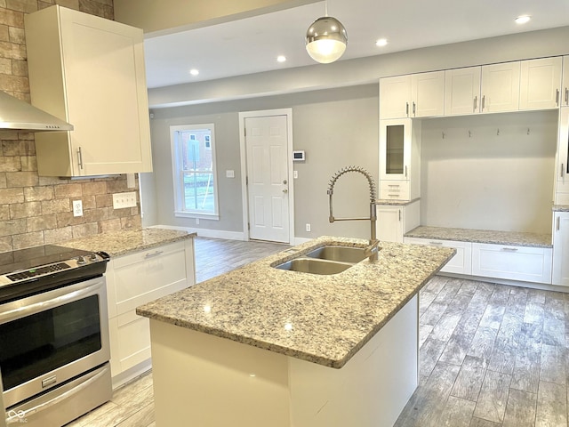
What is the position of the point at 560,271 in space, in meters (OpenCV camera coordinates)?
(2.79, 0.59, 4.12)

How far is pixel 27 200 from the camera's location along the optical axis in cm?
265

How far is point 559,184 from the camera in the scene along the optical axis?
4137 millimetres

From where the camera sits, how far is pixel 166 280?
2.89 m

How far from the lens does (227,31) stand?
13.1 ft

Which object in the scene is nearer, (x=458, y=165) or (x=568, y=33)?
(x=568, y=33)

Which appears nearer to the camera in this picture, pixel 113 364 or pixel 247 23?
pixel 113 364

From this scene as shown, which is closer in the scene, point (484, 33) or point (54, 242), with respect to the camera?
point (54, 242)

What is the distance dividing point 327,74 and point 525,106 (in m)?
2.40

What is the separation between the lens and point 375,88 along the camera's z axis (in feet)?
18.1

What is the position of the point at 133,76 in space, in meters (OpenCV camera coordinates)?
(-1.07, -0.97, 2.90)

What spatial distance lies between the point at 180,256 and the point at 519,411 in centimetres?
236

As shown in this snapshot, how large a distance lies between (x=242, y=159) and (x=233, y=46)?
2.47 meters

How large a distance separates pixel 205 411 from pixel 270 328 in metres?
0.48

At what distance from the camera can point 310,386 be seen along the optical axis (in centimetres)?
140

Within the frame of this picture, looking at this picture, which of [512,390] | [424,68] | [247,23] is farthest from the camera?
[424,68]

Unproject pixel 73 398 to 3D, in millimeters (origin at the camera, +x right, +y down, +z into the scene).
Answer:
(-1172, 1024, 2266)

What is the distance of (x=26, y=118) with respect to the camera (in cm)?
216

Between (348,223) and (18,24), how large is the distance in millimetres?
4589

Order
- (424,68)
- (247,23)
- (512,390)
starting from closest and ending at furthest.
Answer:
1. (512,390)
2. (247,23)
3. (424,68)

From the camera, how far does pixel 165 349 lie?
160 cm

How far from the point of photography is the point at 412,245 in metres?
2.50

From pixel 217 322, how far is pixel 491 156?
450 cm
